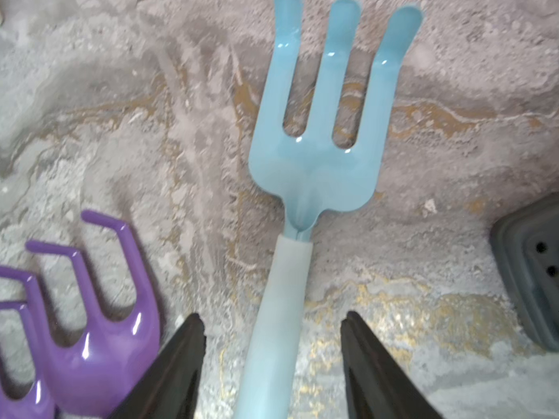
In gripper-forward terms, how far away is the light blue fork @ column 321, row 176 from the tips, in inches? 2.4 in or so.
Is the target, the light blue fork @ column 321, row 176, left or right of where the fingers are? Pretty sure it's right.
